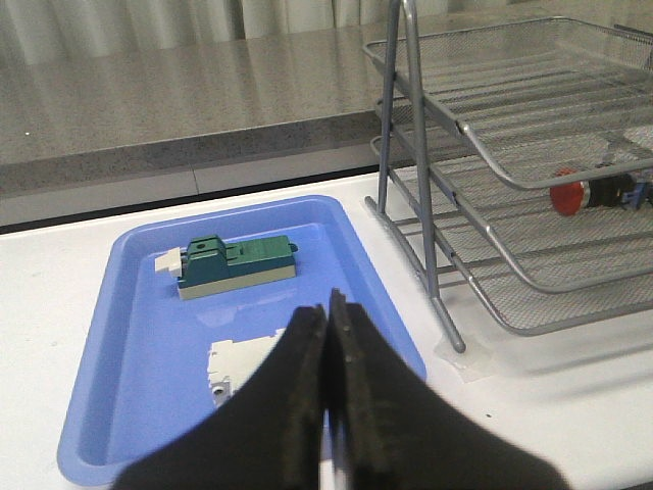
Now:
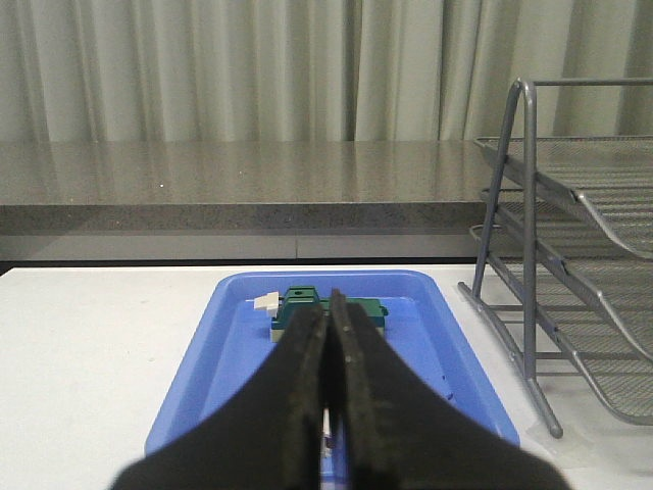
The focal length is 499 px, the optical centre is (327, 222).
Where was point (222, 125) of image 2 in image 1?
[90, 36]
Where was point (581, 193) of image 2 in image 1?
[465, 124]
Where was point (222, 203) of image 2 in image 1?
[101, 148]
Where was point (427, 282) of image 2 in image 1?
[333, 206]
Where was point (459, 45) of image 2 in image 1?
out of view
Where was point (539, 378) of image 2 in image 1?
[442, 291]
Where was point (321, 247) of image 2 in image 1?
[223, 179]
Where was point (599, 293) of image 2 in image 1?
[487, 227]
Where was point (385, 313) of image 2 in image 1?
[294, 250]
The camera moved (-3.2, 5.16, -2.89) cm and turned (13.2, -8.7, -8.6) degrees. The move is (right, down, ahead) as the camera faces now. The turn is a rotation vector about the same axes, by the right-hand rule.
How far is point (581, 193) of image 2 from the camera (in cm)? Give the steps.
Same point in image 1: (465, 124)
Lens distortion: small
Without the rotation = (465, 124) rotated by (-13.2, 8.7, 8.6) degrees = (553, 266)
Shift in y = 266 − 193 = 73 px
Pixels from centre = 266 − 222 = 44 px
Depth = (focal length × move down − pixels from centre × move ahead) ÷ shift = (499 × 5.16 − 44 × (-2.89)) ÷ 73 = (2574.84 − (-127.16)) ÷ 73 = 2702 ÷ 73 = 37.0 cm
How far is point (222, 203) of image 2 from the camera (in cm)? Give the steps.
Same point in image 1: (101, 148)
Lens distortion: small
Without the rotation = (101, 148) rotated by (-13.2, 8.7, 8.6) degrees = (194, 239)
Shift in y = 239 − 203 = 36 px
Pixels from centre = 239 − 222 = 17 px
Depth = (focal length × move down − pixels from centre × move ahead) ÷ shift = (499 × 5.16 − 17 × (-2.89)) ÷ 36 = (2574.84 − (-49.13)) ÷ 36 = 2623.97 ÷ 36 = 72.9 cm
